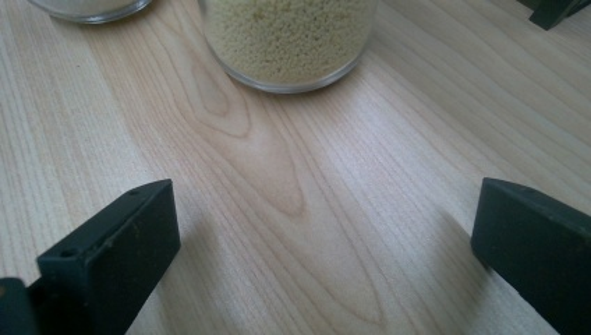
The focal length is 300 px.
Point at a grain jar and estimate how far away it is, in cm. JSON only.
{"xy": [289, 36], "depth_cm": 8.1}
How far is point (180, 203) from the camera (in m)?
0.088
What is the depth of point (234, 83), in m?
0.108
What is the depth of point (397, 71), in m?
0.112
